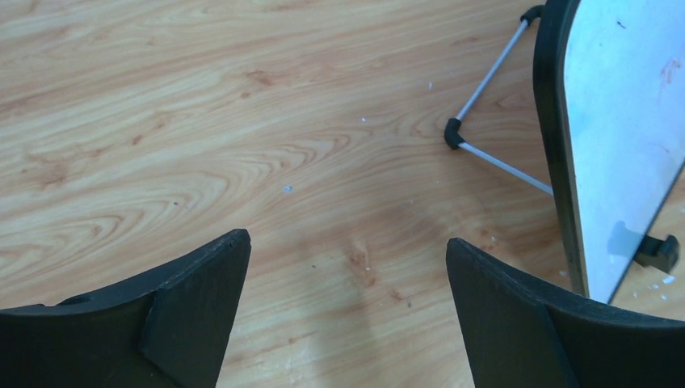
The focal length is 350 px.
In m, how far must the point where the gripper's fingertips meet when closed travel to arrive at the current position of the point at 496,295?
0.067

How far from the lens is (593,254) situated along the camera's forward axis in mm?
148

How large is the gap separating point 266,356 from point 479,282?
0.172 metres

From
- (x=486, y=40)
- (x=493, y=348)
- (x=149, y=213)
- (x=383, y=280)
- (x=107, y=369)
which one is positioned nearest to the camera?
(x=107, y=369)

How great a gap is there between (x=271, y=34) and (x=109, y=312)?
30.5 cm

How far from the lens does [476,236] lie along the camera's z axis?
25.0 cm

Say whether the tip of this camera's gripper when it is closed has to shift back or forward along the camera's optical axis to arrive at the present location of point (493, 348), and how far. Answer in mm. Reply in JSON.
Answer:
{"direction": "back", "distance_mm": 50}

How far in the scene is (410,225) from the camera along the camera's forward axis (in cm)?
25.5

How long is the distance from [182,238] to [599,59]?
10.32 inches

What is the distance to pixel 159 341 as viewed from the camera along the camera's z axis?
8.0 cm

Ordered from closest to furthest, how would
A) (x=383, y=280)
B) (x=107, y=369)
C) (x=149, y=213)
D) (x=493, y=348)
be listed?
(x=107, y=369) < (x=493, y=348) < (x=383, y=280) < (x=149, y=213)

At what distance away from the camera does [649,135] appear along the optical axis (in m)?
0.155

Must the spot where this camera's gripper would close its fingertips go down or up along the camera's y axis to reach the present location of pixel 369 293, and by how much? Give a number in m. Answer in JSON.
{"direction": "down", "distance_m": 0.047}

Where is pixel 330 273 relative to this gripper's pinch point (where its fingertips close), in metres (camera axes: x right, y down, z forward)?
(-0.012, 0.035, 0.097)

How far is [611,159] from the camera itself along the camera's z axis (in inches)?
5.03

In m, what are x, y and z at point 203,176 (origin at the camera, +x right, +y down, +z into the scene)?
(-0.114, -0.017, 0.274)

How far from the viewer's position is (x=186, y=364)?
0.306 feet

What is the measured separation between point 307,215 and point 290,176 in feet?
0.113

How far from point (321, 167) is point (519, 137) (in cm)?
15.7

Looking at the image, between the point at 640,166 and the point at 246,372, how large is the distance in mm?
252

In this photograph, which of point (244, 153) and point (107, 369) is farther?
point (244, 153)

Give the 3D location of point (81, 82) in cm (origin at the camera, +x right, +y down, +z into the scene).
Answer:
(-23.8, -10.3, 30.7)

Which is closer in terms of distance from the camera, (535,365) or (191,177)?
(535,365)

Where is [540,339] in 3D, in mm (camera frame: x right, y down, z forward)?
(42, 31, 76)

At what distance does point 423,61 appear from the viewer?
0.300 m

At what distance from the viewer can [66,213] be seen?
268 millimetres
